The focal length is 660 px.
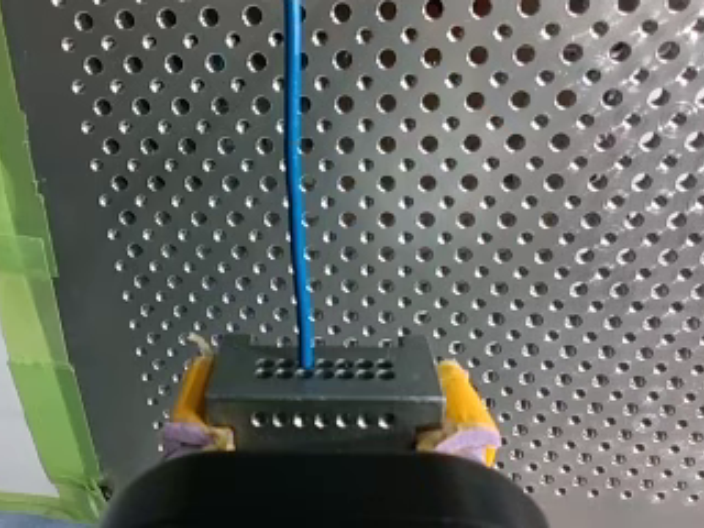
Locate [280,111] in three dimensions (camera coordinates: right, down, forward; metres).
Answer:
(-0.035, -0.074, 0.320)

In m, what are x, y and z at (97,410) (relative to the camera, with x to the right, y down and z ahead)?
(-0.167, 0.096, 0.427)

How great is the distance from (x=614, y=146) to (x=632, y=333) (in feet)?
0.356

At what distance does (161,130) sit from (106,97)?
0.098 feet

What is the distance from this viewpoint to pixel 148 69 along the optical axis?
31.4 cm

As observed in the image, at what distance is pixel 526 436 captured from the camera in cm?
40.8

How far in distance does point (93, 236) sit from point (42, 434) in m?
0.170

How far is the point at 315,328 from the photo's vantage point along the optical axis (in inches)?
15.01

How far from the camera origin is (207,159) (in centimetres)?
33.5

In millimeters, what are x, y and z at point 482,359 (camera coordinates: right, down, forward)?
(75, 55, 382)

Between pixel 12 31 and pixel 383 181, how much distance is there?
0.192 meters

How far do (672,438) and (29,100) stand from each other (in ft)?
1.319

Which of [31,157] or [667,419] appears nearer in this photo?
[31,157]

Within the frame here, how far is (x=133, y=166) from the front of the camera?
1.120 feet

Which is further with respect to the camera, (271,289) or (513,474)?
(513,474)

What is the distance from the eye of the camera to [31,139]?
336mm

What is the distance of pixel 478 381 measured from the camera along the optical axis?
0.391 meters

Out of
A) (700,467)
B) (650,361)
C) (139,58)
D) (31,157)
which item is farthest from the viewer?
(700,467)

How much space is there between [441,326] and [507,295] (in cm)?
4.0

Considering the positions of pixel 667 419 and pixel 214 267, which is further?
pixel 667 419

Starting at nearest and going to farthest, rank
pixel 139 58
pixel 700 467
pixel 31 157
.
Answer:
pixel 139 58, pixel 31 157, pixel 700 467

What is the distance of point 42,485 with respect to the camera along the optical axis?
0.474 meters

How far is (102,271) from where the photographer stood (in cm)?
37.3
